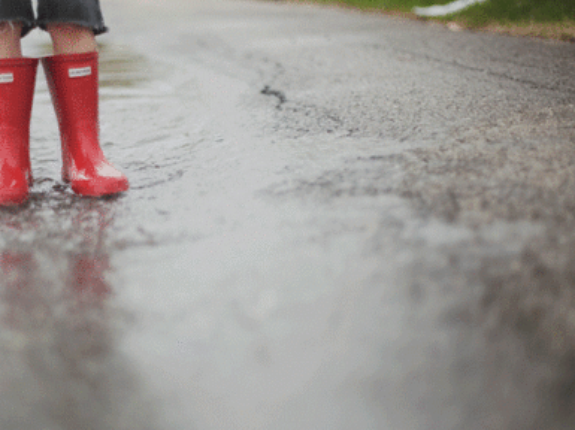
Operator: What's the physical length of the hem of shorts at pixel (76, 23)? Don't use digits.
Robot: twelve centimetres
Operator: Estimate the distance that separates the red rubber boot at pixel (6, 130) and the hem of shorts at pixel (76, 23). Don't use digits.
Robot: twenty-two centimetres
Operator: I'd like the distance from the camera to the hem of shorts at pixel (76, 23). Don't use digits.
Robot: one hundred fifty-two centimetres
